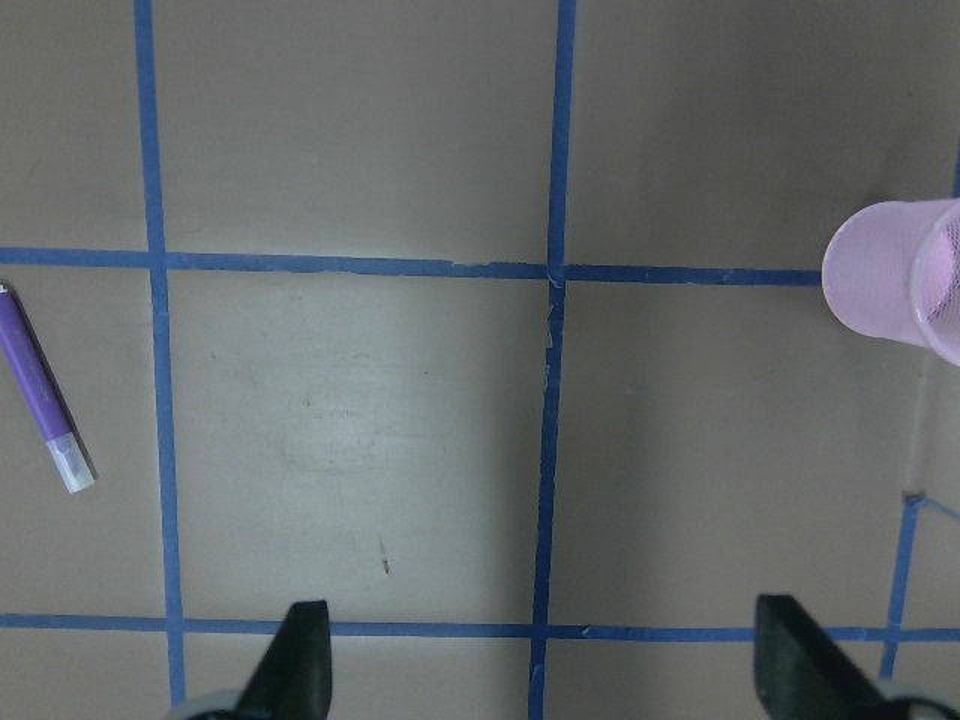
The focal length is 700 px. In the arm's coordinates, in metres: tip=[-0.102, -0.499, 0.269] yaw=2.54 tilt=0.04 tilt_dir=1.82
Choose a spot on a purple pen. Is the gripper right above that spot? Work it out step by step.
Purple pen: pixel (21, 353)
Where the gripper would land: (494, 392)
Error right in the picture ≈ -0.284 m
Error up in the picture ≈ 0.033 m
Picture right, in the arm's axes = (cos(yaw), sin(yaw)) = (cos(2.54), sin(2.54)) = (-0.824, 0.566)
Picture up, in the arm's axes = (-sin(yaw), cos(yaw)) = (-0.566, -0.824)
Move = error right · picture right + error up · picture up = -0.284 · (-0.824, 0.566) + 0.033 · (-0.566, -0.824) = (0.215, -0.188) m
Target = tip + move = (-0.102, -0.499) + (0.215, -0.188) = (0.113, -0.687) m
Length of the move = √(0.215² + (-0.188)²) = 0.286 m
Lined up (within 0.02 m)? 0.286 ≥ 0.02, so no
